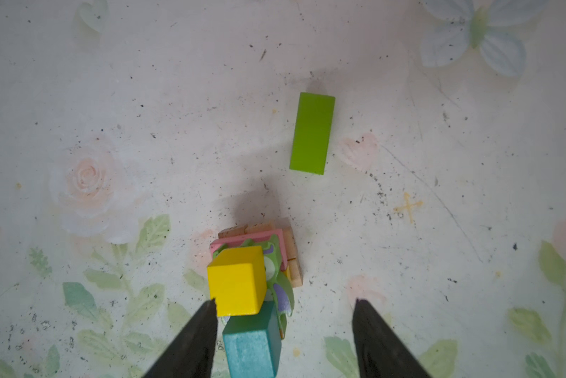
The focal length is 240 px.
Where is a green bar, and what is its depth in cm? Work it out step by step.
Location: (316, 105)
Opposite edges: (295, 130), (329, 136)
Size in pixels = sqrt((329 - 295)**2 + (136 - 130)**2) = 35 px
Real size ~ 2.8 cm
Distance from the camera = focal length * real size / size in pixels = 240 * 2.8 / 35 = 19.2 cm
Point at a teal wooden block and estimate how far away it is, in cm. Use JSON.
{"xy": [253, 341], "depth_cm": 14.6}
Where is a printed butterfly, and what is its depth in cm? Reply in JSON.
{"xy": [469, 28], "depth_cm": 20.4}
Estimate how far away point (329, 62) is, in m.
0.219
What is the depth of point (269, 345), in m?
0.147
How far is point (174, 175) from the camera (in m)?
0.243
